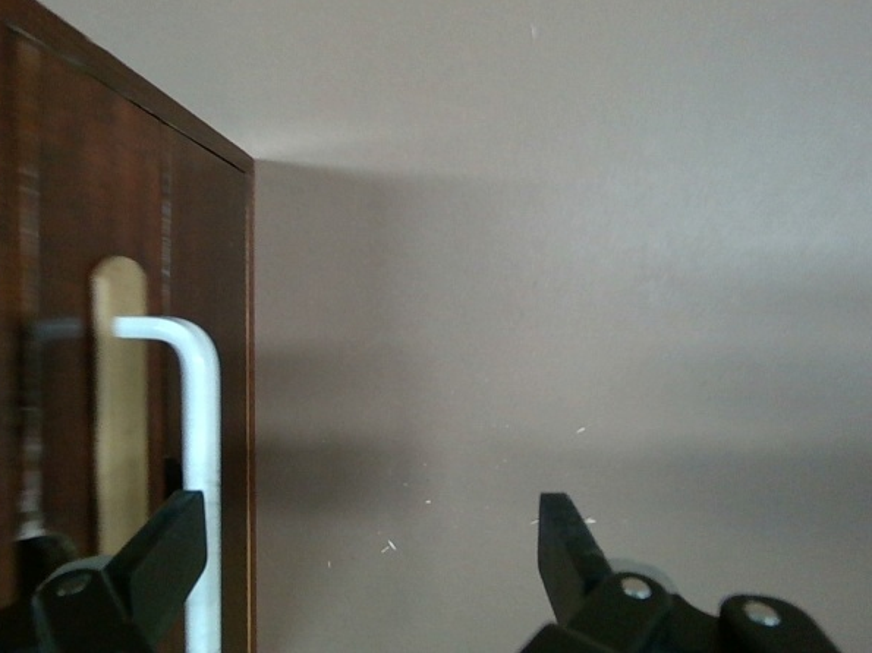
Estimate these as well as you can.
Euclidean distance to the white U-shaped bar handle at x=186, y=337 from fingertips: 3.3 in.
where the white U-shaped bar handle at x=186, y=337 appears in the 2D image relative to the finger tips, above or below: Above.
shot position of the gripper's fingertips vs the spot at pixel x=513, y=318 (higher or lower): Lower.
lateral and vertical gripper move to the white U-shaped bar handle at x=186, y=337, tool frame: 2.5 in to the left, 2.0 in up.
